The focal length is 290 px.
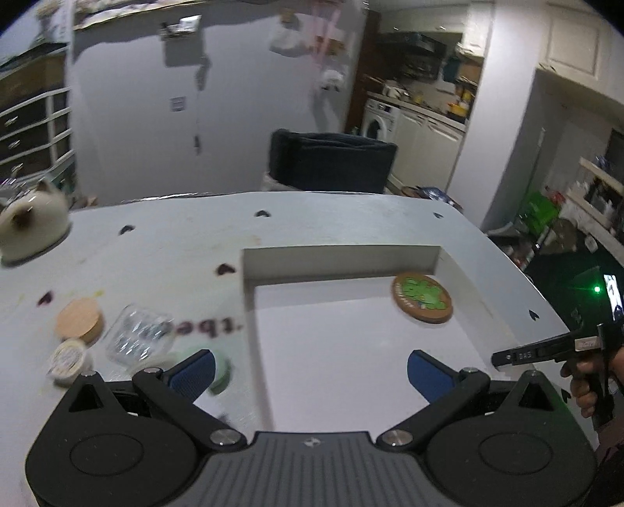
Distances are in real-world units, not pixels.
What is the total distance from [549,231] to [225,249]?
1.679 m

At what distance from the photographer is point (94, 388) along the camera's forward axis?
7.0 centimetres

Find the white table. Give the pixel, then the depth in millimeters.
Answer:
(164,242), 423 millimeters

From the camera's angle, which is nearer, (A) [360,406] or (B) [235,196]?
(A) [360,406]

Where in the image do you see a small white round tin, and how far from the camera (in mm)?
(70, 357), 227 mm

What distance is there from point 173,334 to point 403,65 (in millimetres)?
3632

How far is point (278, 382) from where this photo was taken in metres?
0.278

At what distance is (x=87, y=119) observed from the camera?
28.94 inches

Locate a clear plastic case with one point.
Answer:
(140,335)

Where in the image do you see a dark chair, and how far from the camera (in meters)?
(332,162), 0.736 meters

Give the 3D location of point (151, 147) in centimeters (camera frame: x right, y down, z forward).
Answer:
(-62.8, -53.9, 92.5)

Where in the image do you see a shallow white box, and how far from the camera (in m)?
(339, 259), 0.400 m

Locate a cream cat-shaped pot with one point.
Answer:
(29,222)

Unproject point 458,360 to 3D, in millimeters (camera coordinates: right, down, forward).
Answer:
(184, 96, 325)

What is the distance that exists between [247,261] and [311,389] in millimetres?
177

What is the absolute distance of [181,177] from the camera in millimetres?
1046

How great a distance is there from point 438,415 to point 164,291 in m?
0.361

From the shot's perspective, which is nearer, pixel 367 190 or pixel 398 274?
pixel 398 274

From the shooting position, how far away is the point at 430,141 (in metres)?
1.953

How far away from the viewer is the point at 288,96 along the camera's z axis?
946 millimetres

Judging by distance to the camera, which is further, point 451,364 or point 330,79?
point 330,79

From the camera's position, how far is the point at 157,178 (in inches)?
39.82

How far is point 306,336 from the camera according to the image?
1.069 feet
